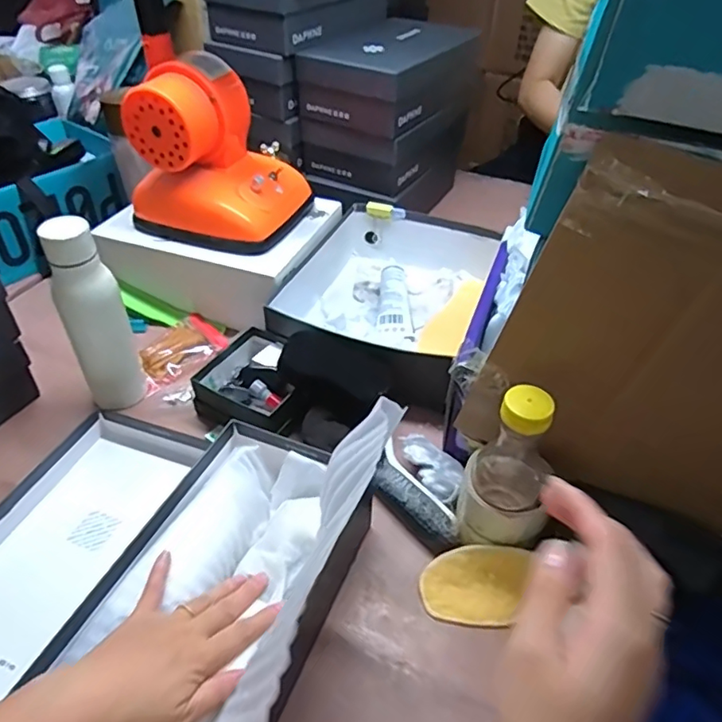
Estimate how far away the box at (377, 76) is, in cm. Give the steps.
Endpoints: (295, 69), (477, 69)
Actual size ≈ 30.5 cm
Size in pixels = 477 - 295 = 182 px
Focal length ≈ 570 px
Distance = focal length * actual size / size in pixels = 570 * 30.5 / 182 = 95.5 cm
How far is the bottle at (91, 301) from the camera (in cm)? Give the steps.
Endpoints: (59, 216), (125, 409)
Actual size ≈ 22.7 cm
Size in pixels = sqrt((125 - 59)^2 + (409 - 216)^2) = 204 px
Distance = focal length * actual size / size in pixels = 570 * 22.7 / 204 = 63.4 cm
